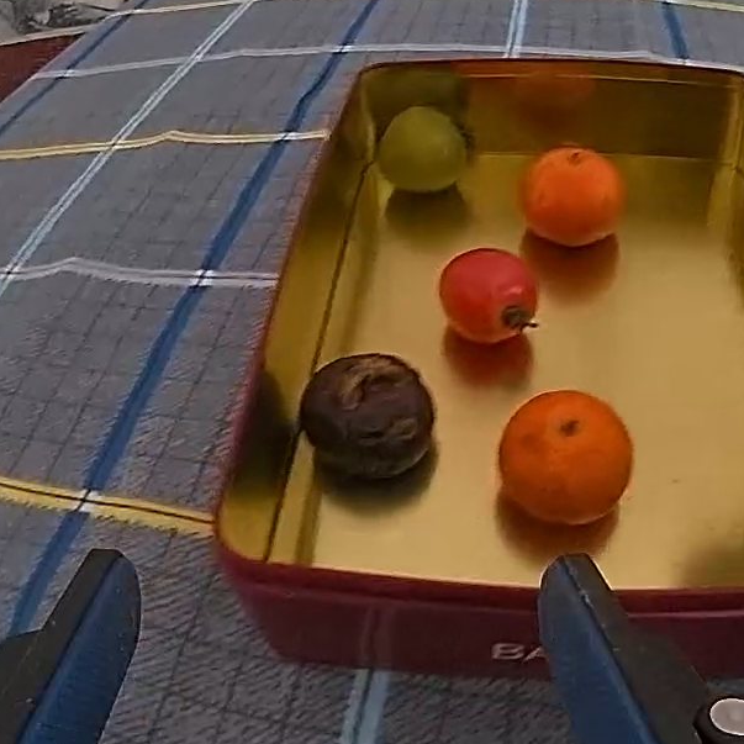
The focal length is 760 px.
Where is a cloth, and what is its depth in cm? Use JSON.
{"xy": [38, 318], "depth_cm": 30.2}
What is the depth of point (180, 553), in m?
0.217
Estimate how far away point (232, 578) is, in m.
0.160
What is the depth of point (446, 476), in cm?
22.3
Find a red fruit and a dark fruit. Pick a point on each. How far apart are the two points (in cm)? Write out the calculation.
Red fruit: pixel (486, 297), depth ~ 23.6 cm
Dark fruit: pixel (365, 417), depth ~ 21.1 cm
Gap across the image ~ 5.3 cm
Depth gap = 23.6 - 21.1 = 2.5 cm
Straight-line distance = sqrt(gap across the image**2 + depth gap**2) = sqrt(5.3**2 + 2.5**2) = 5.9 cm
